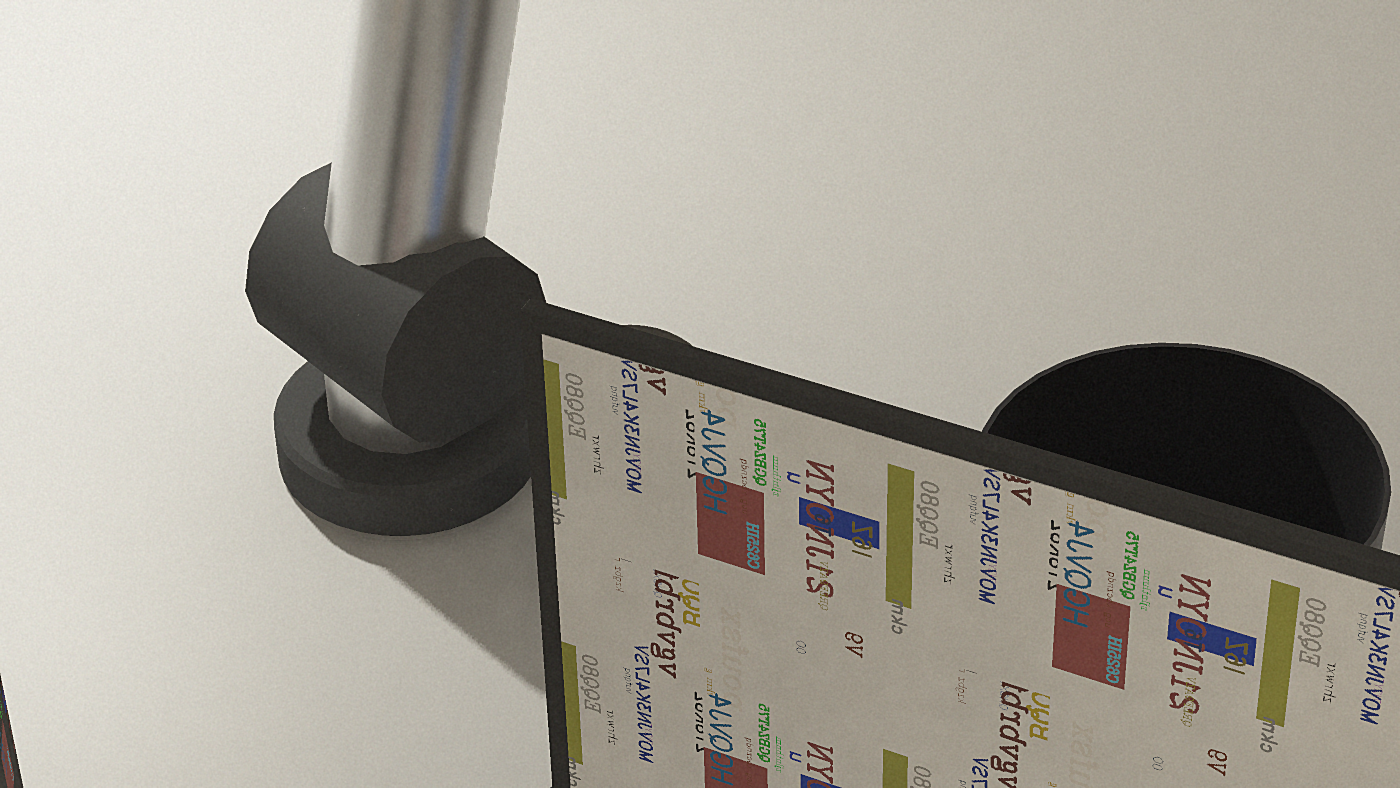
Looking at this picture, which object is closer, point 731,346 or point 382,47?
point 382,47

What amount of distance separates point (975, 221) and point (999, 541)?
82.6 cm

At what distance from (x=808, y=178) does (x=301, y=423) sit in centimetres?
38.1

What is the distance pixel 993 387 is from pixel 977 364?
22 millimetres

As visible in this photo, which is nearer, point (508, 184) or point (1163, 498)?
point (1163, 498)

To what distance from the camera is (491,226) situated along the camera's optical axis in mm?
2068

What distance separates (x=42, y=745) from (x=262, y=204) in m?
0.452

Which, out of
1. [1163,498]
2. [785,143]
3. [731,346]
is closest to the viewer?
[1163,498]

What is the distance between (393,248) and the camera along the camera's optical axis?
178.2cm

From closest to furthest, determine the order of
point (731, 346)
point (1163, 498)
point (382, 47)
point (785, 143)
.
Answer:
point (1163, 498)
point (382, 47)
point (731, 346)
point (785, 143)

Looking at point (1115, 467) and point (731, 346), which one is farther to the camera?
point (731, 346)

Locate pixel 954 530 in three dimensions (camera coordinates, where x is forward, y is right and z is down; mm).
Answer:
(1259, 90, 49)

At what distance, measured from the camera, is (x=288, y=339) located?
184.4 cm

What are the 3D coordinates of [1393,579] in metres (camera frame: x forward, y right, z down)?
(1.179, 0.231, 0.062)

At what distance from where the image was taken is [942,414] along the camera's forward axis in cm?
192.7

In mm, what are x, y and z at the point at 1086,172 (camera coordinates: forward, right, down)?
(2096, 229, -131)

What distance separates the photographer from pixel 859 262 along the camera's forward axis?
203.3cm

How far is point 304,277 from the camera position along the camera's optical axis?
1.812 metres

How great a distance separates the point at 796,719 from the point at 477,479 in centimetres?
51.8

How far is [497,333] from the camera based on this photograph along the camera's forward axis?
71.66 inches

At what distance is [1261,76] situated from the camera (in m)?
2.170

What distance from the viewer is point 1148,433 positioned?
71.62 inches

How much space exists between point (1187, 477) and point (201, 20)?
2.472 feet
